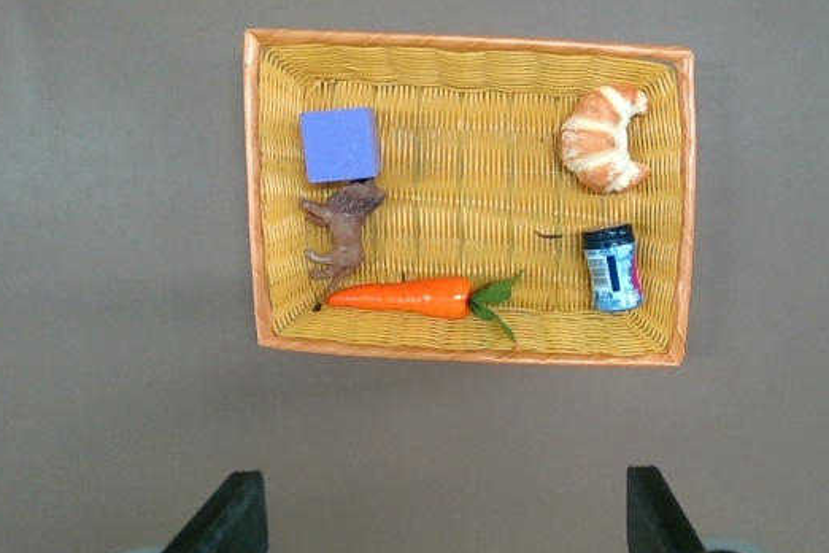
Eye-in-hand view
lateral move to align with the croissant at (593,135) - 10.8 cm right
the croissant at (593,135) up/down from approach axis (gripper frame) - 11.9 cm up
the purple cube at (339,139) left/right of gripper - left
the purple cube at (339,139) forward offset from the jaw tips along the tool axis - 38.6 cm
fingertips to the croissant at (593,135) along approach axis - 40.4 cm
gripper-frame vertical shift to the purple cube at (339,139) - 11.5 cm up
